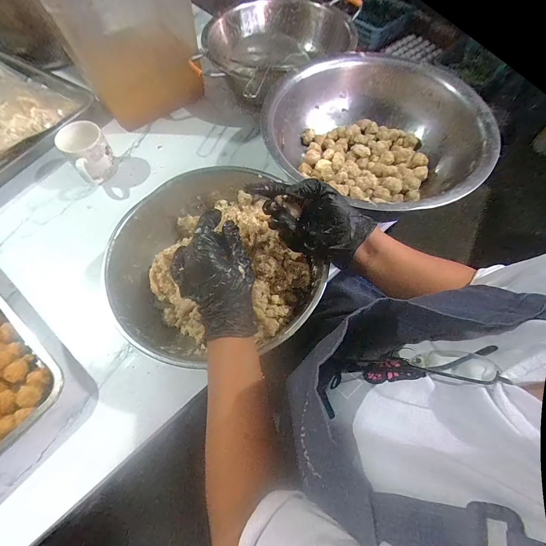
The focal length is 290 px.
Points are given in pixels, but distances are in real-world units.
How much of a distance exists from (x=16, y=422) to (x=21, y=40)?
35.03 inches

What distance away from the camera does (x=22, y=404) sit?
0.42 meters

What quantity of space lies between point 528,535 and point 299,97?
67.4 centimetres

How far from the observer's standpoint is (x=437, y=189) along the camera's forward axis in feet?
1.93

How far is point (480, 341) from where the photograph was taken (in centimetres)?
22.5

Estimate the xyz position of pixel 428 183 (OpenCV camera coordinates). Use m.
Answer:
(0.322, -0.186, 0.603)

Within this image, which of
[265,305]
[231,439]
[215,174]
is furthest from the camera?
[215,174]

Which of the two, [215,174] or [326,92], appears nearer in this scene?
[215,174]

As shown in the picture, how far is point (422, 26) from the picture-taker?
0.48 meters

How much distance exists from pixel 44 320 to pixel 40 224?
219 mm

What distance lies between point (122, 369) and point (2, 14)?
0.87m

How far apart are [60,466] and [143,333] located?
0.23 m

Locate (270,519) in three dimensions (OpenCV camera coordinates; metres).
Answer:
(-0.002, 0.178, 0.210)

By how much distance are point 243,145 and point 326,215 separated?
1.283 feet

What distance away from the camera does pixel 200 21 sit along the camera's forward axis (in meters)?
0.87

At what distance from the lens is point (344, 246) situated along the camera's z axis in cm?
36.2

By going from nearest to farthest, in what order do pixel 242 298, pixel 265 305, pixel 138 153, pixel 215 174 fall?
pixel 242 298, pixel 265 305, pixel 215 174, pixel 138 153

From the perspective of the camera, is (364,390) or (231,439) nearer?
(364,390)

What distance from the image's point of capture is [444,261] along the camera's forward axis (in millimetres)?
381

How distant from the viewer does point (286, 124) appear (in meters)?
0.61

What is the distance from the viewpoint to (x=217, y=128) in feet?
2.26

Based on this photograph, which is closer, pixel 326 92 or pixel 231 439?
pixel 231 439

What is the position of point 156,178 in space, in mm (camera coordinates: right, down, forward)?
(-255, -206, 637)
